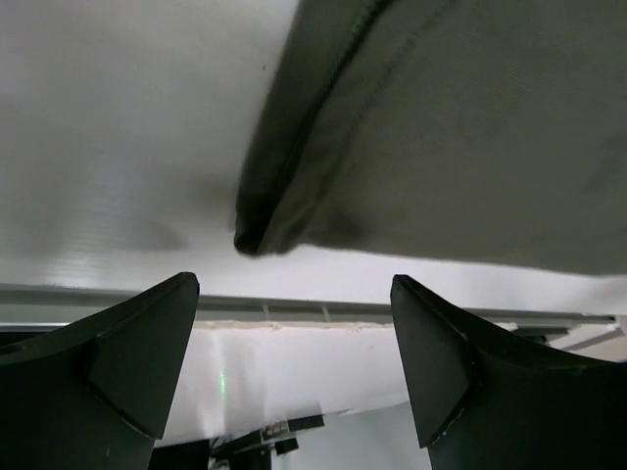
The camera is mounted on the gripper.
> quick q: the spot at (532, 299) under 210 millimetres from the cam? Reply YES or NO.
NO.
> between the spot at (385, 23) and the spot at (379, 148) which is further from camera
The spot at (379, 148).
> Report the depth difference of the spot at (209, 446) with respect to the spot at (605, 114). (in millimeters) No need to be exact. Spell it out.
Seven hundred seventy millimetres.
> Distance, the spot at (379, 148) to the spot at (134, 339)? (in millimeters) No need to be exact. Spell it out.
Ninety-five millimetres.
